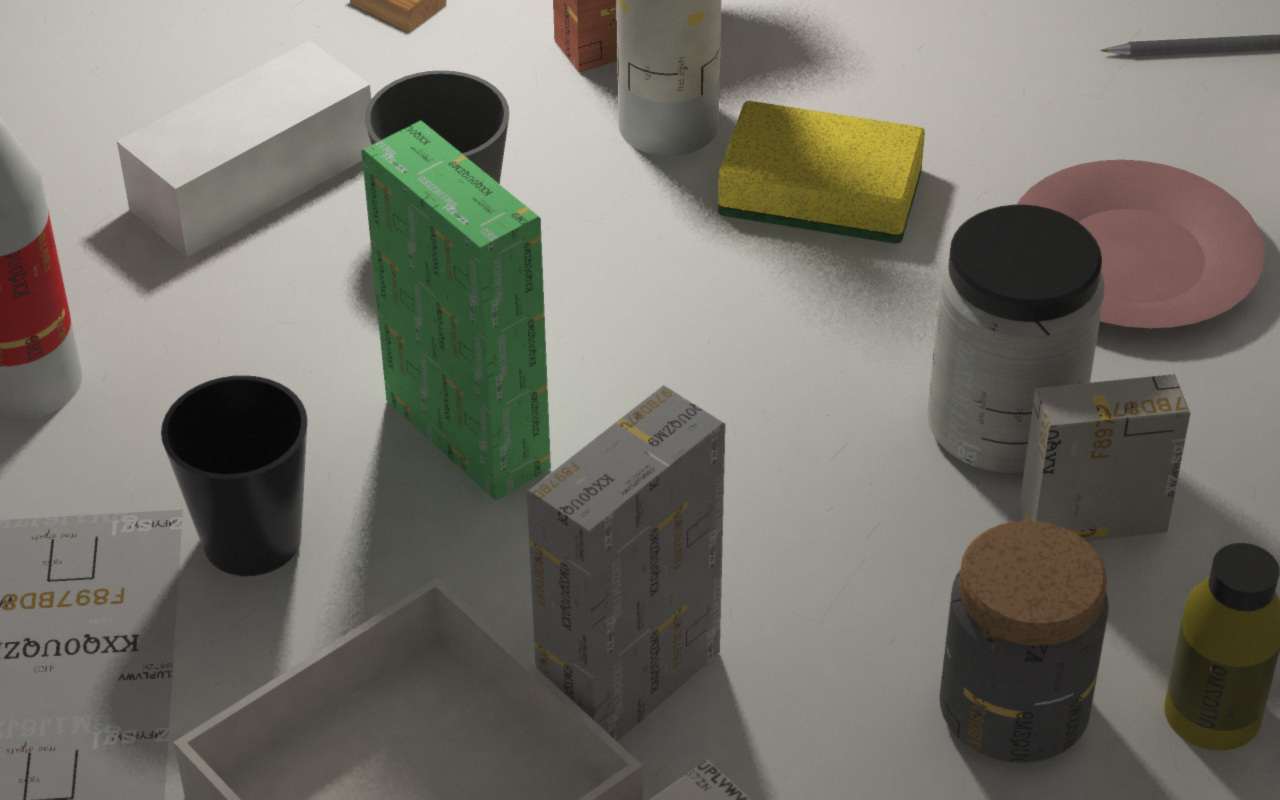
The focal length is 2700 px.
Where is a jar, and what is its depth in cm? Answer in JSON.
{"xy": [1010, 328], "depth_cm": 133.0}
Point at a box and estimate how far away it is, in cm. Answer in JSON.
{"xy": [459, 307], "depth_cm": 131.8}
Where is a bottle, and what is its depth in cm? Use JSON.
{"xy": [1226, 651], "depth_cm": 122.7}
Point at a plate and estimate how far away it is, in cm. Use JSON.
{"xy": [1159, 239], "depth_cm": 153.0}
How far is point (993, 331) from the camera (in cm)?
133.3
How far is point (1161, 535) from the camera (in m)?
1.374
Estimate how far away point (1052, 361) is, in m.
1.344
